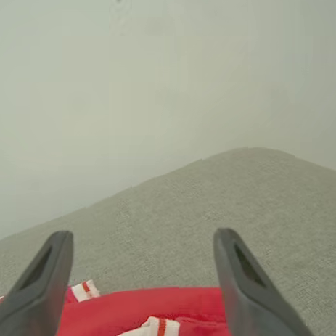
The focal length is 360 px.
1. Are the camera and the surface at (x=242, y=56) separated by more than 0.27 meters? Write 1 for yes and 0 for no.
1
